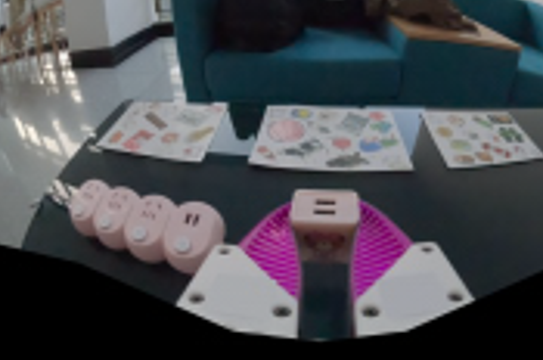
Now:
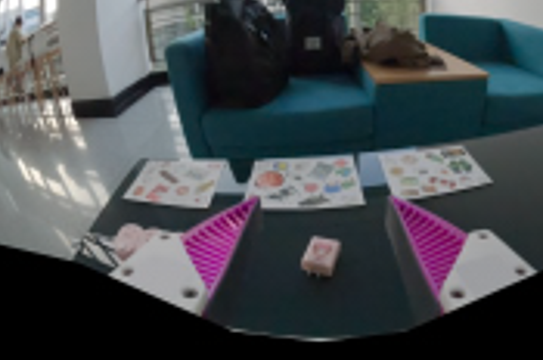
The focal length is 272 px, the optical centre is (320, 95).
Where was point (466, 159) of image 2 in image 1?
[515, 129]
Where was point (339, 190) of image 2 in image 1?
[379, 149]
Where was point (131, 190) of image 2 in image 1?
[107, 137]
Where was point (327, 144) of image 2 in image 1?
[345, 100]
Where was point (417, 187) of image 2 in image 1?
[470, 153]
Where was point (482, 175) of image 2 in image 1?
[534, 148]
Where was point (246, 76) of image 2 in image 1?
[261, 14]
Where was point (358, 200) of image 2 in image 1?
[404, 163]
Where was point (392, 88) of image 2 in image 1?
[424, 45]
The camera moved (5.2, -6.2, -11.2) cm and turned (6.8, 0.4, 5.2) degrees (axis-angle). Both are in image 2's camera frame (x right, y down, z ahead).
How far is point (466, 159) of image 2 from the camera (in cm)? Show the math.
Match in image 1: (515, 129)
Lens distortion: too large to triangulate
Depth by eye ~ 51.6 cm
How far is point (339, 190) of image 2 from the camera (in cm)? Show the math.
Match in image 1: (379, 149)
Lens distortion: small
Corrected for the turn = (379, 149) rotated by (-6.8, -0.4, -5.2) degrees = (385, 178)
Disparity in x = 385 - 339 = 46 px
Pixels from centre = 385 - 320 = 65 px
Depth = (focal length * move right - pixels from centre * move ahead) / disparity = (272 * 5.2 - 65 * (-11.2)) / 46 = (1414.4 - (-728)) / 46 = 2142.4 / 46 = 46.6 cm
